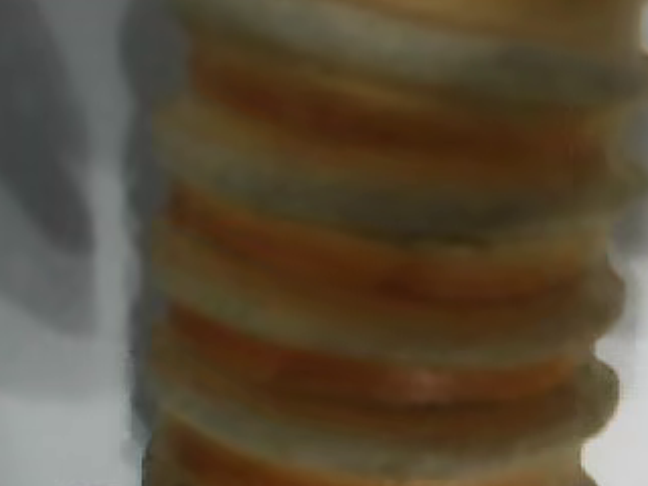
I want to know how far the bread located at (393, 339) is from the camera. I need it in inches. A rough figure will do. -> 4 inches.
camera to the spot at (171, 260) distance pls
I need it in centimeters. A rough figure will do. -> Estimated at 10 centimeters.
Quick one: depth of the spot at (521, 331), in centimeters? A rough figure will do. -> I'd estimate 10 centimeters.
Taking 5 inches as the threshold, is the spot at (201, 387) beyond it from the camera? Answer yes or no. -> no
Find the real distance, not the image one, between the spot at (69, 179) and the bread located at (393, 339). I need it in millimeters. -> About 56 millimeters, straight-line.
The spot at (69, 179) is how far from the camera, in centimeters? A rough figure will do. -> Looks like 13 centimeters.
